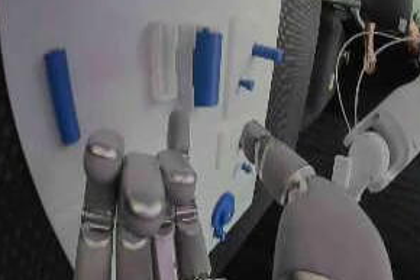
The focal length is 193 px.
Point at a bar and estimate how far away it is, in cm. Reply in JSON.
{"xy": [58, 93], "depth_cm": 9.2}
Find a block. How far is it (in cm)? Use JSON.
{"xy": [207, 64], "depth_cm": 17.1}
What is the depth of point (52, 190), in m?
0.12
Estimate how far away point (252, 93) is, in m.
0.31
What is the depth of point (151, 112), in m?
0.17
